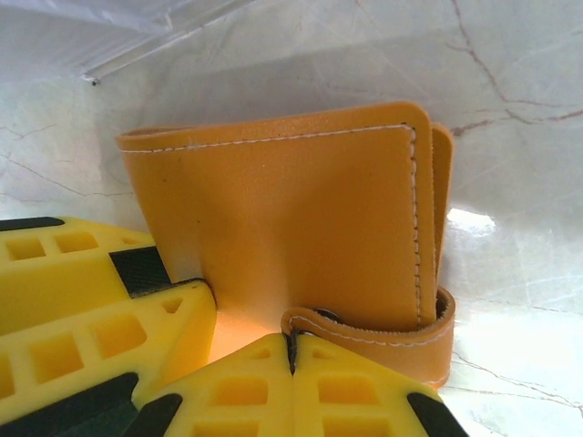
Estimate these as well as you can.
What is the depth value of the spot at column 40, row 201? Reply in plain English. Answer: 12.8 centimeters from the camera.
dist the spot at column 40, row 201 to the spot at column 414, row 296? Reply in plain English. Answer: 12.9 centimeters or so.
Looking at this photo, what's the depth of the spot at column 291, row 401? Reply in plain English. Answer: I'd say 6.1 centimeters.
